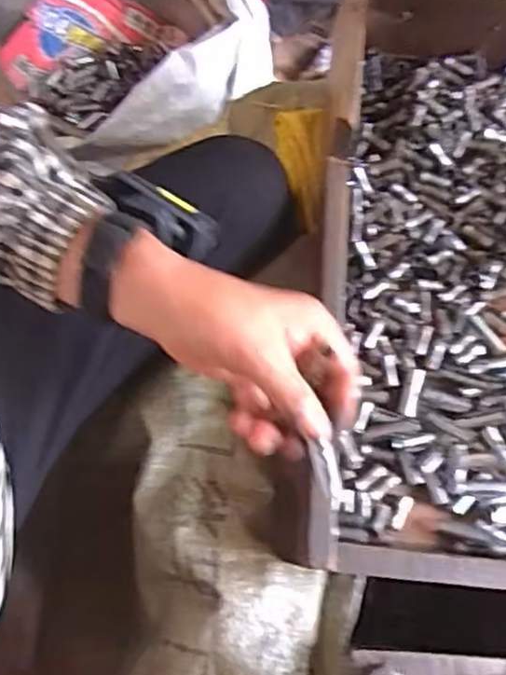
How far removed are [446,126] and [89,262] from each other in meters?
0.323

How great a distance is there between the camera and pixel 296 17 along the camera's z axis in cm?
113.6

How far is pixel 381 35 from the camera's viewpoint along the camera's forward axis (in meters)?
0.575

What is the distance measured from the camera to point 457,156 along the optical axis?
0.531 meters

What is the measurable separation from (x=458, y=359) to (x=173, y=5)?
661 mm

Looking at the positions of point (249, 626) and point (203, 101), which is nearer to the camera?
point (249, 626)

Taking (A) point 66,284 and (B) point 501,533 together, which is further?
(B) point 501,533

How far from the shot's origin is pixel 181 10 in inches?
35.45

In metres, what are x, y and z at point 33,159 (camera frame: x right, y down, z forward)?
(-0.127, -0.104, 0.387)

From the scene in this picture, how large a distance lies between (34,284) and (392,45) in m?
0.388

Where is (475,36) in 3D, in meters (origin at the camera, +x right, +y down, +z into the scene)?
(0.194, -0.263, 0.565)

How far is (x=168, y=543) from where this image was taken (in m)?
0.492

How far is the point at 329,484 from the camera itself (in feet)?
1.239

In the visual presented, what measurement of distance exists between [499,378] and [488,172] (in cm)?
16.9

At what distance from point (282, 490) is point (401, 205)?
24.4cm

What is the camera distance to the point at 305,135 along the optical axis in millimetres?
597

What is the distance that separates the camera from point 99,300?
15.77 inches

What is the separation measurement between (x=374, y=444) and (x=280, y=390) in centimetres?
16.9

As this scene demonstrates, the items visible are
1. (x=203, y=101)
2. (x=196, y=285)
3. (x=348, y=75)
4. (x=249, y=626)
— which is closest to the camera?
(x=196, y=285)

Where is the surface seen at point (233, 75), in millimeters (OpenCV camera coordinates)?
(-23, -322, 804)

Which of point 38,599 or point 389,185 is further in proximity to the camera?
point 38,599

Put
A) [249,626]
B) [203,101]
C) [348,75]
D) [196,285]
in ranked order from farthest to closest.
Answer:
[203,101], [348,75], [249,626], [196,285]

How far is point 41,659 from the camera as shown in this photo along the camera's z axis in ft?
2.645
